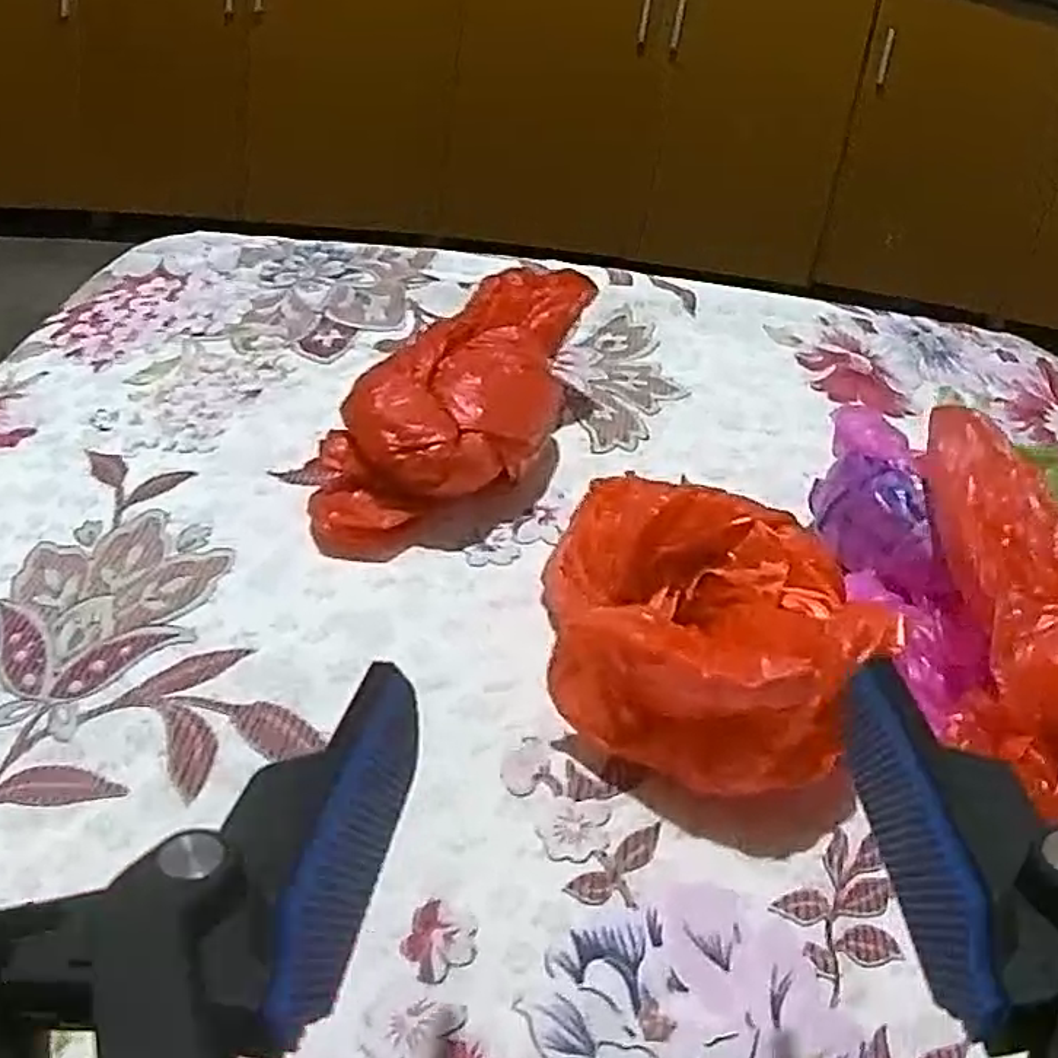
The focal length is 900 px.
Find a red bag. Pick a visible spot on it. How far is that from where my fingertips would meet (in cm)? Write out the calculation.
Where the fingertips would meet: pixel (631, 695), depth ~ 13.1 cm
Red bag: pixel (708, 644), depth ~ 19.6 cm
Forward = object depth - fingertip depth = 19.6 - 13.1 = 6.5 cm
Right of the fingertips ~ 1.7 cm
Down from the fingertips ~ 0.6 cm
Distance = sqrt(forward**2 + right**2 + down**2) = sqrt(6.5**2 + 1.7**2 + 0.6**2) = 6.7 cm
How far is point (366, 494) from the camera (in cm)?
27.3
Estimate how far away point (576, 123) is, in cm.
153.4
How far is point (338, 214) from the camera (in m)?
1.61
